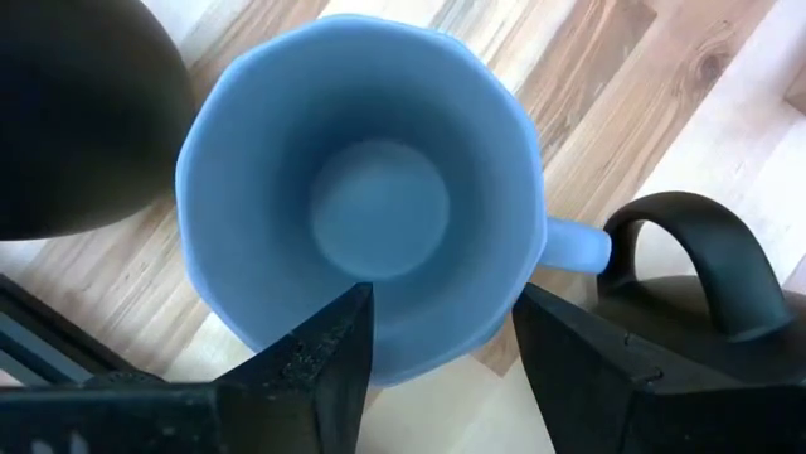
gripper-frame in-plane TCP move to the grey-blue mug near column 359, row 208:
Left 1.1 inches and up 0.4 inches
remaining end effector advance to the grey-blue mug near column 359, row 208:
1.9 inches
